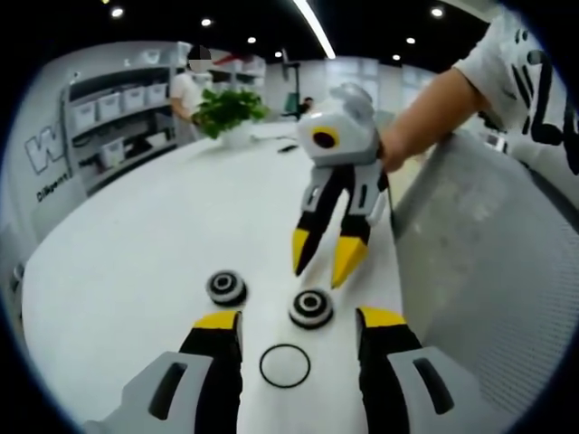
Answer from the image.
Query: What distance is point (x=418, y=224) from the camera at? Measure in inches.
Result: approximately 10.6 inches
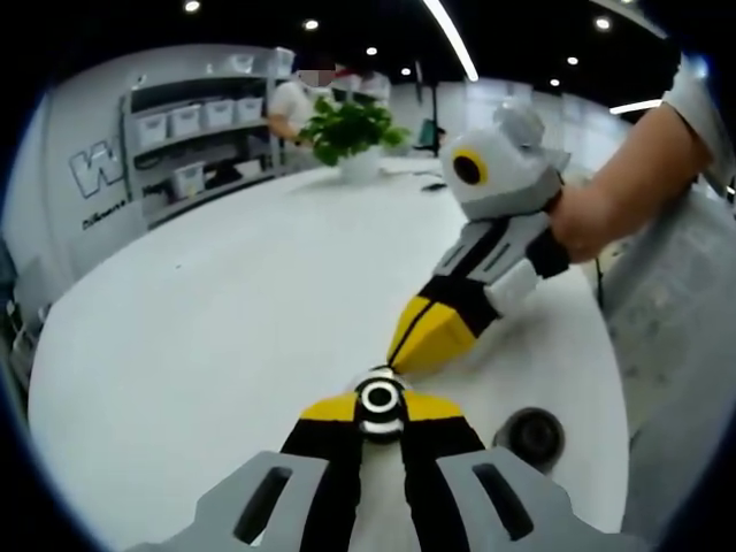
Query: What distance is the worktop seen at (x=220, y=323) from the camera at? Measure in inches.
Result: approximately 7.9 inches
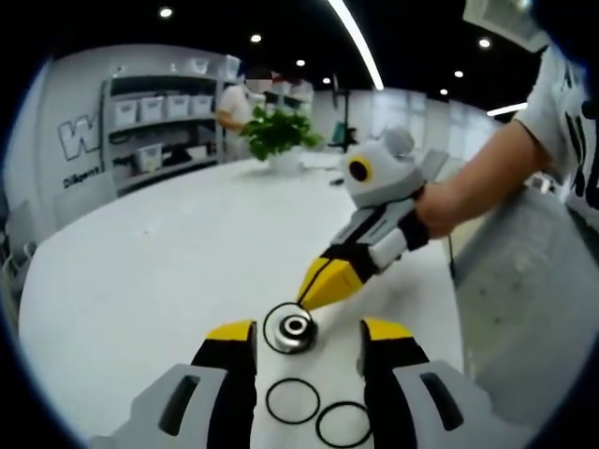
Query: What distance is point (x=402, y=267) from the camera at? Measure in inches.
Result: approximately 10.8 inches
